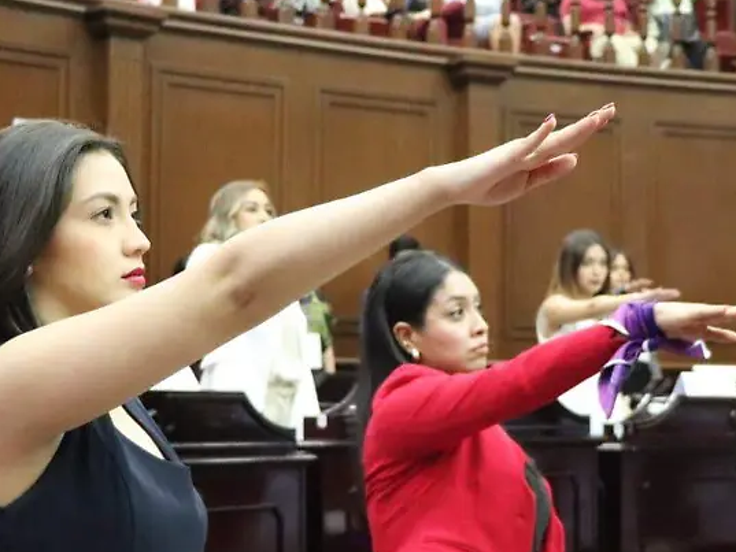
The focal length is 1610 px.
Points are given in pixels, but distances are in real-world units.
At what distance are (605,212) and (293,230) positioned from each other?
750 centimetres

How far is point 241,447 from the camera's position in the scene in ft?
14.6

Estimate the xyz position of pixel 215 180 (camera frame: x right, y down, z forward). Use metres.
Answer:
(-0.69, -0.44, 7.47)

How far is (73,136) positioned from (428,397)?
3.25ft

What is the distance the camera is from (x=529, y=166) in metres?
1.16

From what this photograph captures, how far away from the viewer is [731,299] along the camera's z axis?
8626mm

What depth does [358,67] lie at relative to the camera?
25.6 ft

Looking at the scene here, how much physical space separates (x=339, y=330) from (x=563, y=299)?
9.19 feet

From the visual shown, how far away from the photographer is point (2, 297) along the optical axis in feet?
4.10

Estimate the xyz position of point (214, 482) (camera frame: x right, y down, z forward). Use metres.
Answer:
(-0.41, 0.55, 4.36)

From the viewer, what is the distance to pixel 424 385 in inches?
87.9

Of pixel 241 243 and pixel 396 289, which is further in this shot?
pixel 396 289

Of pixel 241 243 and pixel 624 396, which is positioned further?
pixel 624 396

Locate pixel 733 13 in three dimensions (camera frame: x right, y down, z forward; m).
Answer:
(2.10, -1.51, 9.16)

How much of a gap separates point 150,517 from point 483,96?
691cm

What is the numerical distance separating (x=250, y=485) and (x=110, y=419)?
3211mm

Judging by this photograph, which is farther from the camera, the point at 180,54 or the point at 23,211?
the point at 180,54

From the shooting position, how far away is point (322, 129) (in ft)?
25.4

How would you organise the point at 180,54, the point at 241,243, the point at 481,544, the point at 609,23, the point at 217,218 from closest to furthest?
the point at 241,243, the point at 481,544, the point at 217,218, the point at 180,54, the point at 609,23

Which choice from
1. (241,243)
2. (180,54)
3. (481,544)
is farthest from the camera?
(180,54)

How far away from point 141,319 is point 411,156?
22.7 ft

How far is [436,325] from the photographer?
241 cm

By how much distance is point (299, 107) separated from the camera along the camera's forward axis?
7642mm
